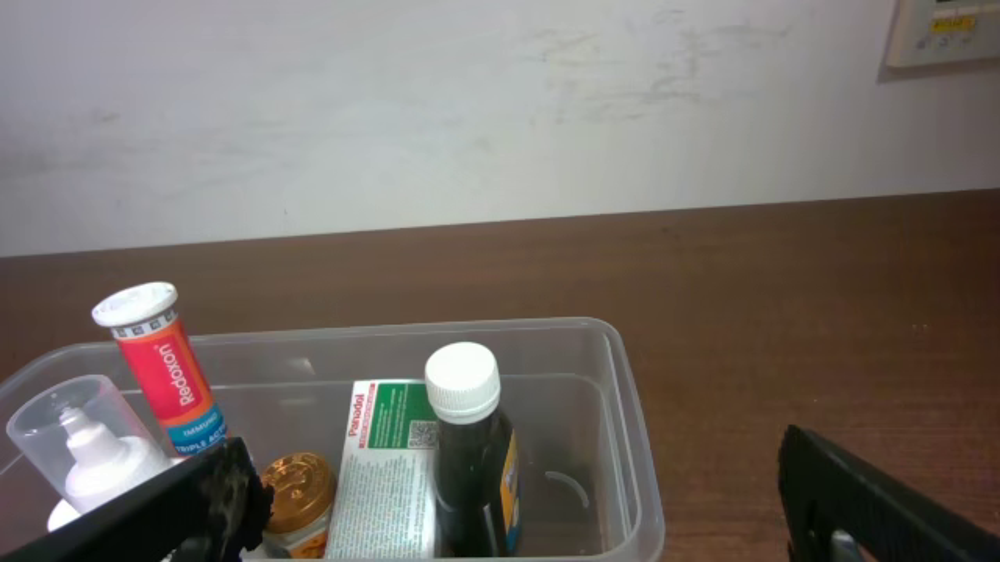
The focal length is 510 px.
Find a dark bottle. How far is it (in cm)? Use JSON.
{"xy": [477, 486], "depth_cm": 22.0}
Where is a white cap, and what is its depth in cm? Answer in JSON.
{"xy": [463, 375], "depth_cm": 20.5}
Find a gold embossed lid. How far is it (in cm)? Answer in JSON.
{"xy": [300, 476], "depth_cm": 24.3}
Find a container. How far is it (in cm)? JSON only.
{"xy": [283, 375], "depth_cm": 30.9}
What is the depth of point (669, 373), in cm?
35.7
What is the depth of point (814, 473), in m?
0.08
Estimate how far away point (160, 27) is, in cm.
56.2
